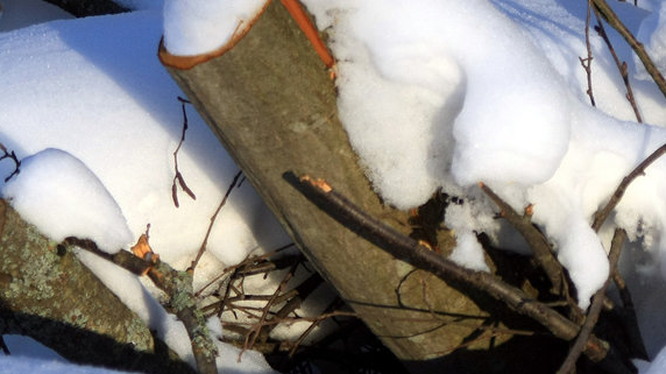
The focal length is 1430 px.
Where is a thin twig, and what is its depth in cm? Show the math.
Location: (430, 258)
Edges: (288, 177), (575, 337)
Span in the image = sqrt((575 - 288)^2 + (337 - 177)^2) = 329 px
Actual span: about 33.2 cm
Depth = focal length * actual span / span in the image = 1430 * 33.2 / 329 = 144.3 cm
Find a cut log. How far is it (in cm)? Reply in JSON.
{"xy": [361, 272], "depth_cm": 148.9}
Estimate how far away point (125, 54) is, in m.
1.64
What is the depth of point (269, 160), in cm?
141.0
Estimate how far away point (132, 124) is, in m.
1.57
